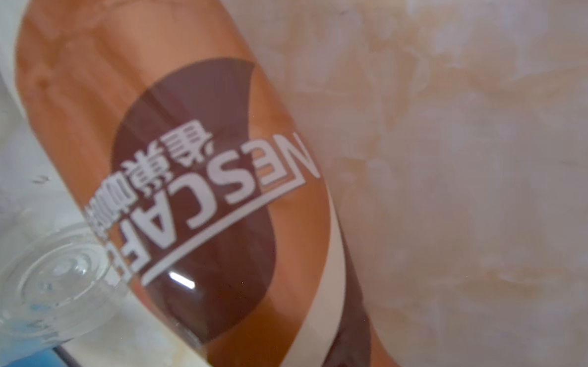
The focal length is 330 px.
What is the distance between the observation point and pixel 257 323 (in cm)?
6.9

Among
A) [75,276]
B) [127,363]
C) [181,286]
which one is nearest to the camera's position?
[181,286]

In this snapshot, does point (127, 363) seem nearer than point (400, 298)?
No

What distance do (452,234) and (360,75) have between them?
2.23 inches

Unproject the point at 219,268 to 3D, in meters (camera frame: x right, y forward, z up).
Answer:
(-0.015, 0.068, -0.016)

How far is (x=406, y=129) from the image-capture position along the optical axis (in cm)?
10.4

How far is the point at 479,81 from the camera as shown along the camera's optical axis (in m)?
0.095

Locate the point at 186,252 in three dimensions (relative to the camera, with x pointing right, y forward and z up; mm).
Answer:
(-21, 68, -13)

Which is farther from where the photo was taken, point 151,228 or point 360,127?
point 360,127

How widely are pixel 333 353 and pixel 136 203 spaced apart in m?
0.052

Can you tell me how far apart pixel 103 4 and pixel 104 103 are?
1.9 centimetres

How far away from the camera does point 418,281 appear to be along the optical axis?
100 millimetres

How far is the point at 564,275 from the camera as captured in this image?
3.29 inches

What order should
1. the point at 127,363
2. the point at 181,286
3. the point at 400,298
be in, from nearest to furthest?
the point at 181,286 → the point at 400,298 → the point at 127,363

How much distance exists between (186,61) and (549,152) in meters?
0.095

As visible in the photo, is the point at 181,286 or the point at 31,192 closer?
the point at 181,286

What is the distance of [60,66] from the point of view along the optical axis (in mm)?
75

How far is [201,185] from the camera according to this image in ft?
0.226

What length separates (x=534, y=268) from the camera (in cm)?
8.7

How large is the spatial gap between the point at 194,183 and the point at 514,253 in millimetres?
87

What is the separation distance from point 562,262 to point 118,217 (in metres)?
0.111

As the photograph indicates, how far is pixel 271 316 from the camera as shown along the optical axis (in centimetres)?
7.0

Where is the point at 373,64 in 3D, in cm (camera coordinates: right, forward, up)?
(2.7, 11.0, 3.6)
